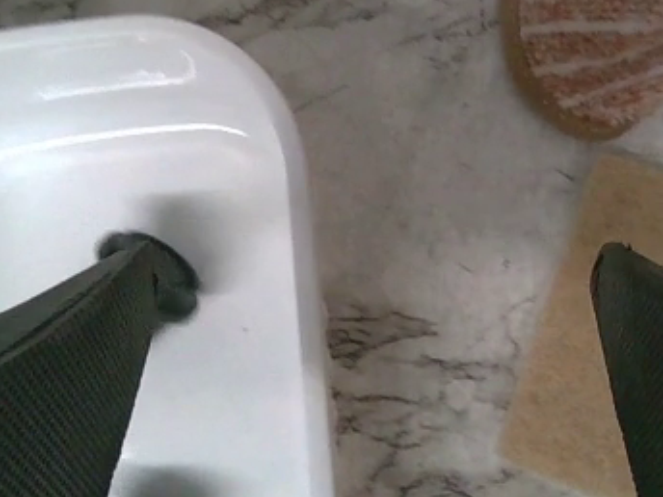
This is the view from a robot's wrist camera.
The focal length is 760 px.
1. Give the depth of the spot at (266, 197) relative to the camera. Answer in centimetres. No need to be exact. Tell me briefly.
The z-distance from the camera to the spot at (266, 197) is 26 centimetres.
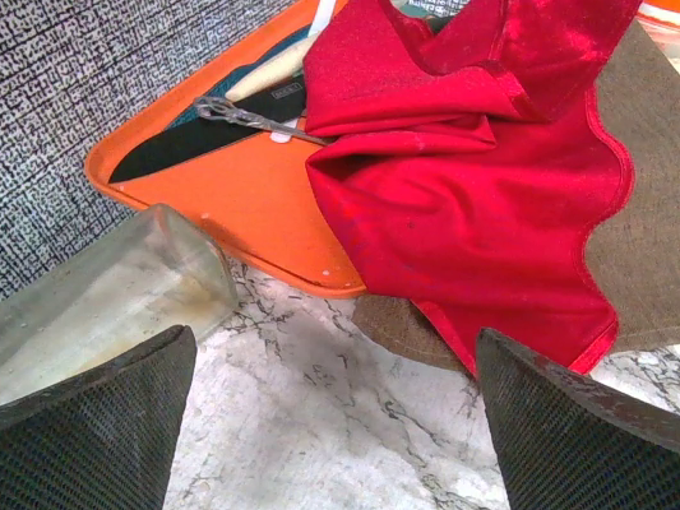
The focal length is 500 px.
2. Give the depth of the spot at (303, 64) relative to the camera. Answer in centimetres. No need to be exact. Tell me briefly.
The z-distance from the camera to the spot at (303, 64) is 36 centimetres.
